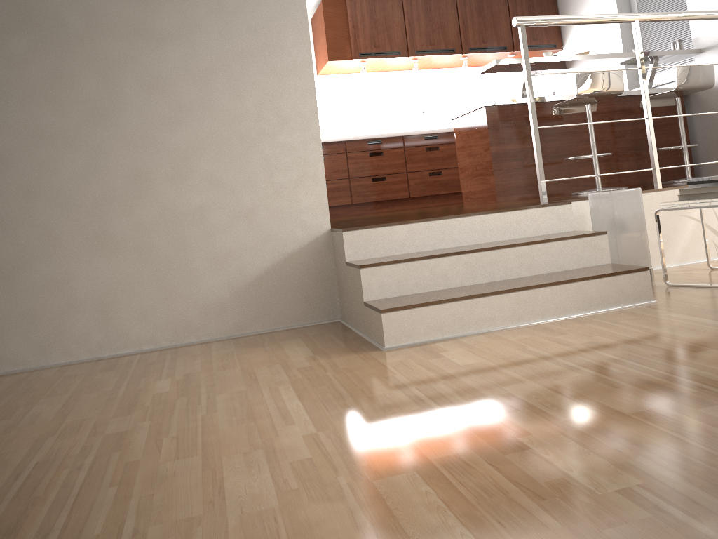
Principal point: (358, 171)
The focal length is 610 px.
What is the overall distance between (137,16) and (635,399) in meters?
2.57

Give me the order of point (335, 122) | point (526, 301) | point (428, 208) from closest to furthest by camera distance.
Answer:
point (526, 301), point (428, 208), point (335, 122)

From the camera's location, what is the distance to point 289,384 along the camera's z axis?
1979 millimetres

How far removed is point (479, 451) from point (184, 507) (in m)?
0.61

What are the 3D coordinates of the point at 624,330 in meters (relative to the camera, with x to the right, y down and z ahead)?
(0.95, 0.57, 2.19)

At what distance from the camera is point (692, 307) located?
8.02 feet

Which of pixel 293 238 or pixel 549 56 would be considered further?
pixel 549 56

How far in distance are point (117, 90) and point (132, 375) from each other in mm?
1282

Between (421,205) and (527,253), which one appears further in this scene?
(421,205)

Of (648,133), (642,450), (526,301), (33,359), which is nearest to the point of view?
(642,450)

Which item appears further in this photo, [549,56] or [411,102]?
[411,102]

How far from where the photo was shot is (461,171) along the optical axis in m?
5.26

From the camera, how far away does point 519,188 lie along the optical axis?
15.6ft

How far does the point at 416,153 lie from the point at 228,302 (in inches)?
148

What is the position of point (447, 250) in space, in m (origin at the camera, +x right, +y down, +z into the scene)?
(0.41, 0.36, 2.81)

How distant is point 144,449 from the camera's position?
154 centimetres

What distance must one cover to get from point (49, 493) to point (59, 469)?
139 millimetres

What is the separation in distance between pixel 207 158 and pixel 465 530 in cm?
222

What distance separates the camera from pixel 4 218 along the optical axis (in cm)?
269

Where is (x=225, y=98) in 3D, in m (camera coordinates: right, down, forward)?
(-0.65, -0.35, 2.97)

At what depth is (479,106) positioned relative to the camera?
4.78 metres

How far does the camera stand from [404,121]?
23.1 ft

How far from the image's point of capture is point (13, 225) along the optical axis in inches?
106
